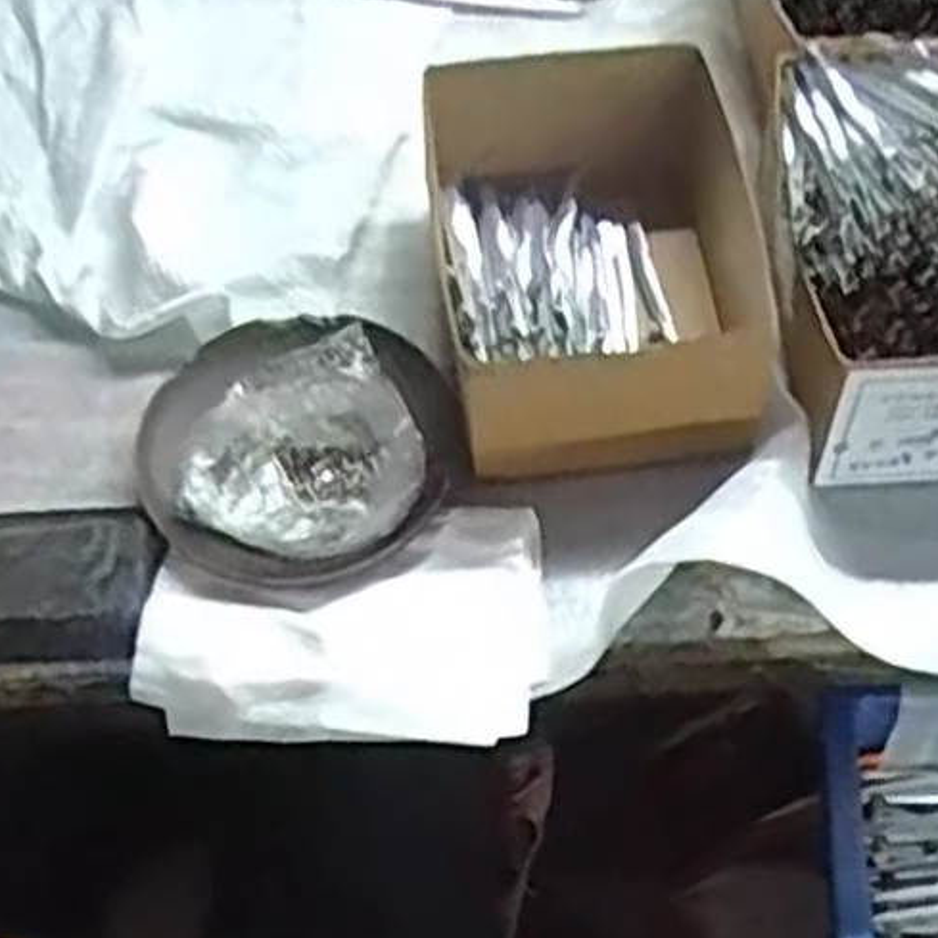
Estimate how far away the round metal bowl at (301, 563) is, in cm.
49.7
